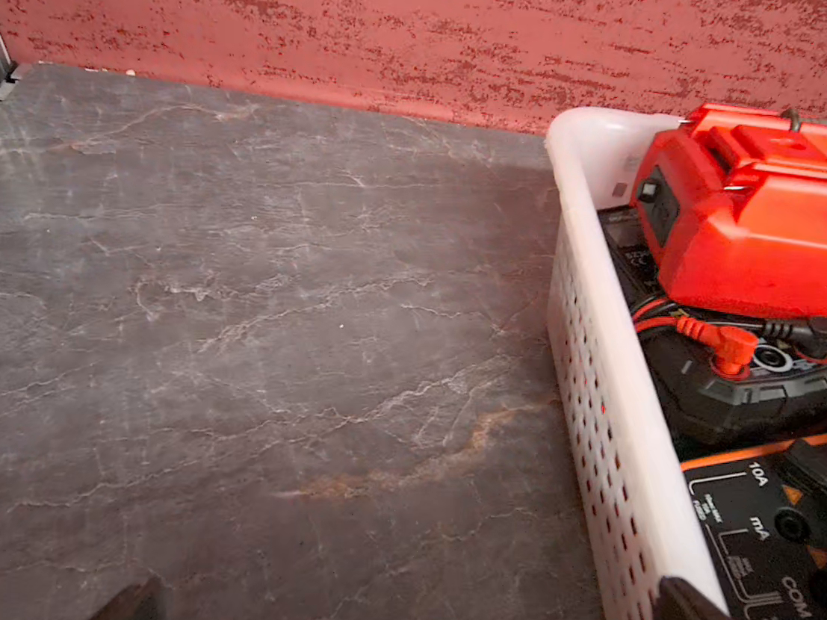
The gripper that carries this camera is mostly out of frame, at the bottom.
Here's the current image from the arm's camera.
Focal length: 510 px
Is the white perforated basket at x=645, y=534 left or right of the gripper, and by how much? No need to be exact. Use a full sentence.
The lateral move that lines the hand up with the white perforated basket is 6 cm to the right.
